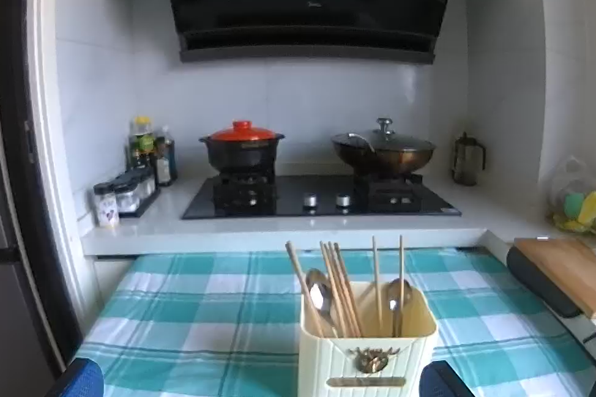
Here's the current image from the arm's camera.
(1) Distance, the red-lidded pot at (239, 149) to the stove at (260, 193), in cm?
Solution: 14.3 centimetres
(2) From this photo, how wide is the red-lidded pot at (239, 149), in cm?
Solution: 20.5 centimetres
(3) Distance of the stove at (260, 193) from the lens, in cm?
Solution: 109.2 centimetres
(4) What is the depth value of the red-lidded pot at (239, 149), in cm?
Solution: 103.6 centimetres
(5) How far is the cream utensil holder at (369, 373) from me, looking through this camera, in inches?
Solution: 16.3 inches
